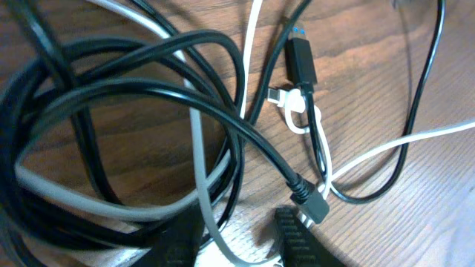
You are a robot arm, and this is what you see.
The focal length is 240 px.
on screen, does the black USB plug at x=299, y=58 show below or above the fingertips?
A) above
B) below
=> A
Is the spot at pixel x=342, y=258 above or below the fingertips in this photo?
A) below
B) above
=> A
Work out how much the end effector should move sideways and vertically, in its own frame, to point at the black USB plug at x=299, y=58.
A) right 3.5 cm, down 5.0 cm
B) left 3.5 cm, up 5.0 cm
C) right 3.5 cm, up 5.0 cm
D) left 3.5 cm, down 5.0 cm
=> C
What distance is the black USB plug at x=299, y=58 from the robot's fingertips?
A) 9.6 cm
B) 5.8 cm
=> A
